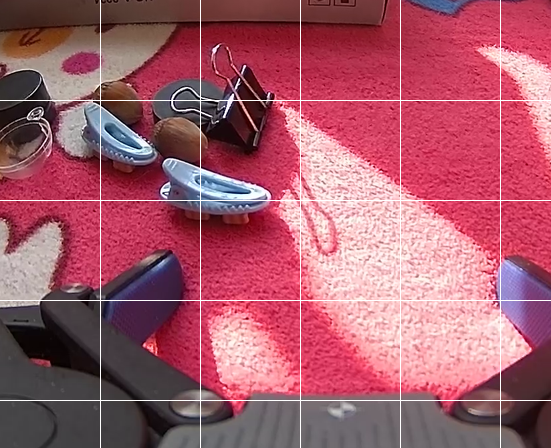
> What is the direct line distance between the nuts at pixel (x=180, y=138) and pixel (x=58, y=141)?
About 6.2 cm
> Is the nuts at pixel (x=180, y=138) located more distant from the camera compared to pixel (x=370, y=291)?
Yes
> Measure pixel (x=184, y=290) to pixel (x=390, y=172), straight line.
About 8.7 cm
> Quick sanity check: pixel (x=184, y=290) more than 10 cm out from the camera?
Yes
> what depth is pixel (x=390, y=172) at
About 18.3 cm
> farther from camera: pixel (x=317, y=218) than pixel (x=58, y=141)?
No
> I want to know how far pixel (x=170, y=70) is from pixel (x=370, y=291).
About 15.2 cm
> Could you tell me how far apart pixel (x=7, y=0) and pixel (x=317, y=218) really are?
About 24.2 cm
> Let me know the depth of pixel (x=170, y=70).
About 23.6 cm
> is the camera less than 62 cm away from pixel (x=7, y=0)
Yes
